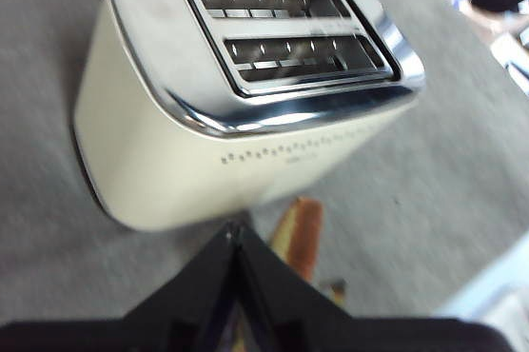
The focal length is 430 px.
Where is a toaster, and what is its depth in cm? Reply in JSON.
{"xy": [172, 138], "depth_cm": 24.8}
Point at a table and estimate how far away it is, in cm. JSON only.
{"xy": [1, 205], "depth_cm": 34.0}
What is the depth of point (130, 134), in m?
0.28
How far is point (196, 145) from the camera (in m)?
0.25
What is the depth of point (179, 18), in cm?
26.5
